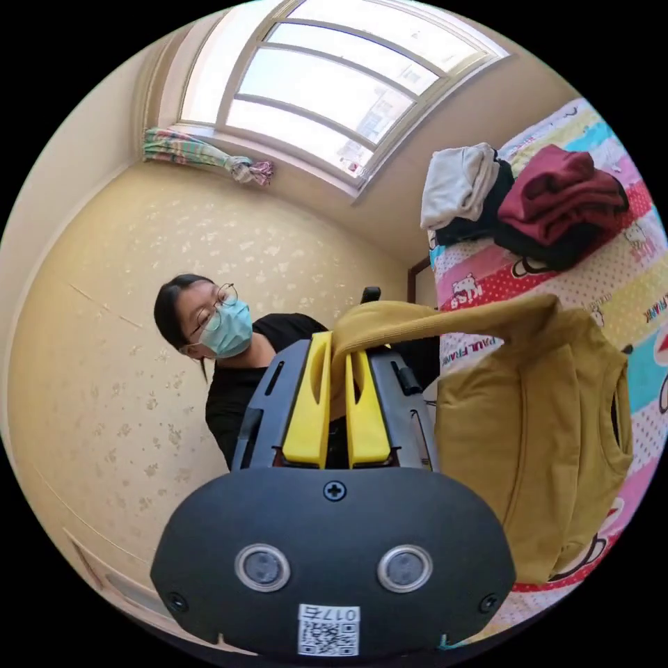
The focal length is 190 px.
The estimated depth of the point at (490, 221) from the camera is 30.4 centimeters.
